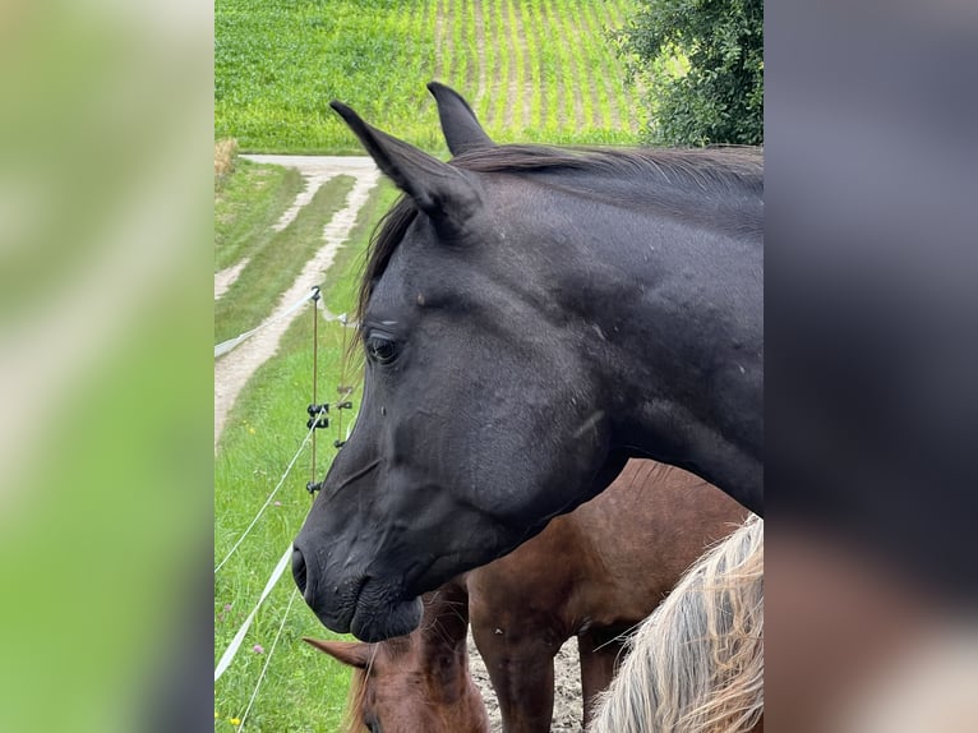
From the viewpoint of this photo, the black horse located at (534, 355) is 2.05 meters away.
